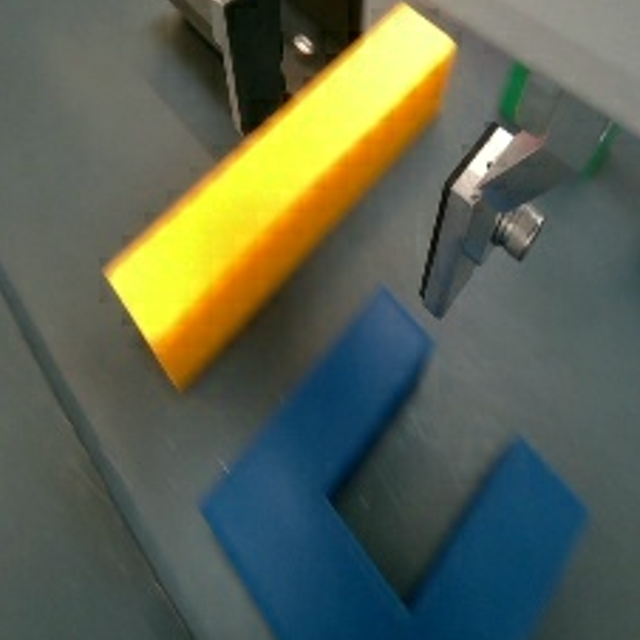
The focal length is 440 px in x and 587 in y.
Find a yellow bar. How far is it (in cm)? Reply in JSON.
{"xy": [202, 270], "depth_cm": 18.8}
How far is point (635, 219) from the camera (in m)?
0.242
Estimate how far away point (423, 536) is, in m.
0.181
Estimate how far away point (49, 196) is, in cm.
25.2
